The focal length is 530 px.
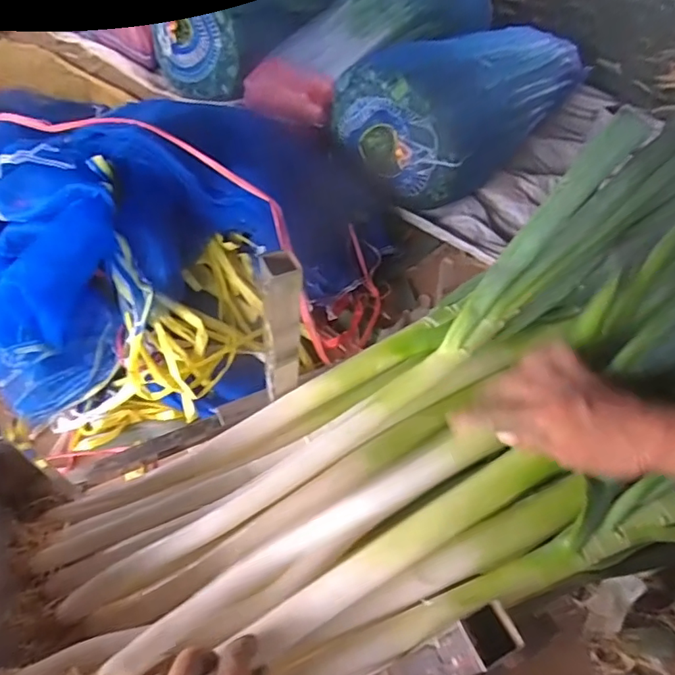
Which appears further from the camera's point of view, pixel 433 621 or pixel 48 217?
pixel 48 217

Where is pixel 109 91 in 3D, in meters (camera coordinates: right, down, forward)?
(-0.580, -0.625, 1.340)

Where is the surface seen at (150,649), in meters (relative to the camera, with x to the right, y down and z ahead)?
(-0.121, 0.202, 0.341)

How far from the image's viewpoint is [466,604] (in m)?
0.387

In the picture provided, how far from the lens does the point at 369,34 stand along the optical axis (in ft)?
3.862

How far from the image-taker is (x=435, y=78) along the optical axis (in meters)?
0.943

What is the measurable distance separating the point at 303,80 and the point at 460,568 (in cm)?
103.8

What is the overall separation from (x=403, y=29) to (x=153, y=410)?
1.002 m

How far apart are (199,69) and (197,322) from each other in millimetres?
760

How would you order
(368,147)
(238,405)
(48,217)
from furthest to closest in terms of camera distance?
(368,147) > (48,217) > (238,405)

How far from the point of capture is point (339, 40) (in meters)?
1.160

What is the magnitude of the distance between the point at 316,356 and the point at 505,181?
627mm

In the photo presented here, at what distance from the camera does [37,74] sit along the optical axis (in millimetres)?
1357

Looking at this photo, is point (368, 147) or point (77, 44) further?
point (77, 44)

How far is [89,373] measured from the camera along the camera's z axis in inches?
30.53

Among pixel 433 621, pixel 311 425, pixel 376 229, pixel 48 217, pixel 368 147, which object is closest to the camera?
pixel 433 621

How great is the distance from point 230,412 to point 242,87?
2.985 ft

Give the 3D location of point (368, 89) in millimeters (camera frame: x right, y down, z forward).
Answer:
(57, -465, 987)

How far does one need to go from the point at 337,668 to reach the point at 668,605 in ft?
1.768

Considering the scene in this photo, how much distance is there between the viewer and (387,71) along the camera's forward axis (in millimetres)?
957

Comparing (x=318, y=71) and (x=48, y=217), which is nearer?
(x=48, y=217)

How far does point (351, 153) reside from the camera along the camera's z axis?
3.563 ft

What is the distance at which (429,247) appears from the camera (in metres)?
1.057
